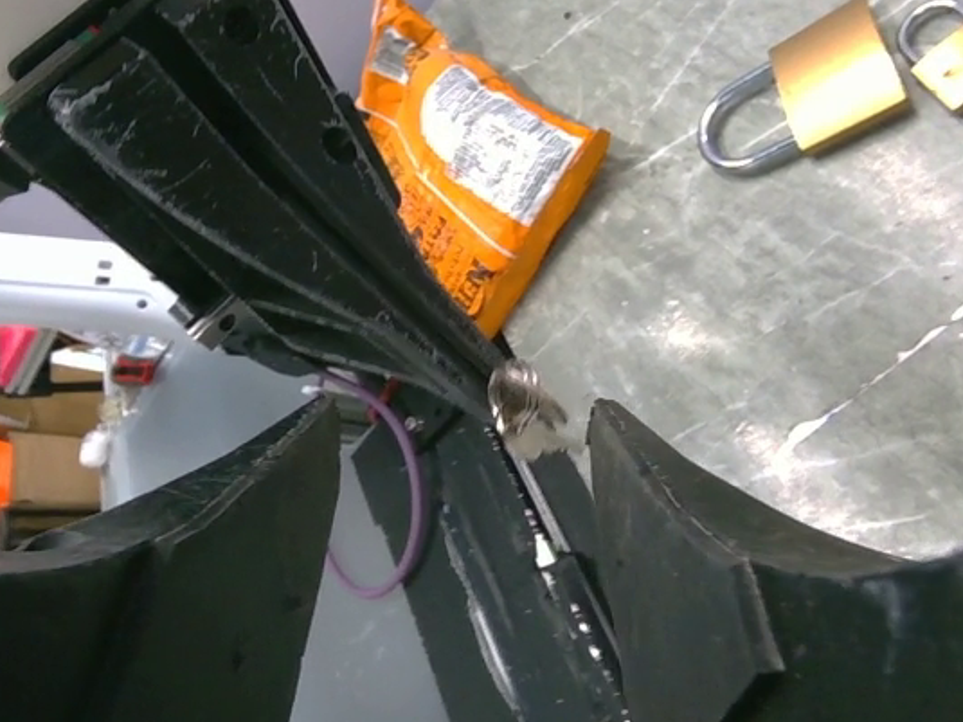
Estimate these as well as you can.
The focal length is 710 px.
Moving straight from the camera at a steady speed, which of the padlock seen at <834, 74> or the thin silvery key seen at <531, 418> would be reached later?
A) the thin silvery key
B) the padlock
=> B
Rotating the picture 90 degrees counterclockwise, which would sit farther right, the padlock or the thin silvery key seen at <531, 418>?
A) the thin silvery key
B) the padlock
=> A
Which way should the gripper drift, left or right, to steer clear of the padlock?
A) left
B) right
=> A
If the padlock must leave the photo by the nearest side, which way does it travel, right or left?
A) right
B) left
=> A
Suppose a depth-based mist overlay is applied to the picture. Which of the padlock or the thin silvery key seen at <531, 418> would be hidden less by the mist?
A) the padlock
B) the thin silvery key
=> B
